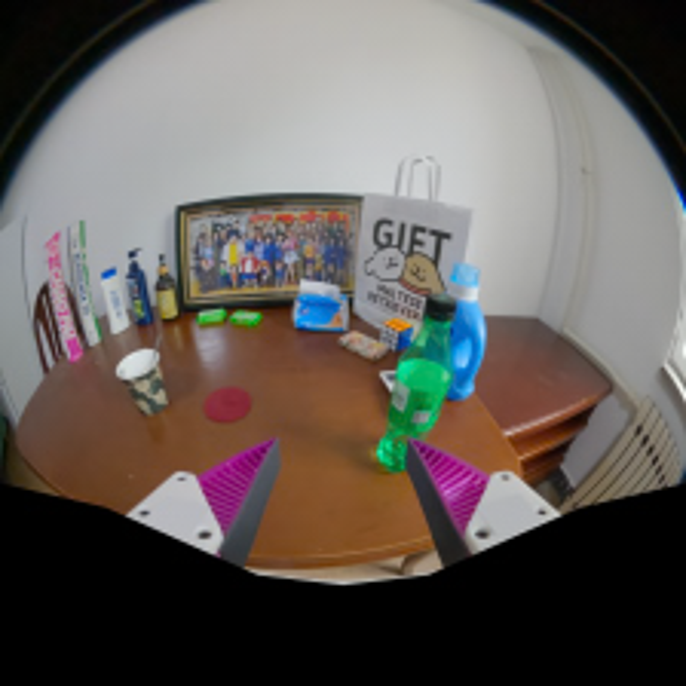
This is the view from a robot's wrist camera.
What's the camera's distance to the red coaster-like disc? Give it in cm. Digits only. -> 44.3
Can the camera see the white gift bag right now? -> Yes
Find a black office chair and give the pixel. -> Not in frame
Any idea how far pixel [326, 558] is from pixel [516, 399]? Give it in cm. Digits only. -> 59.8
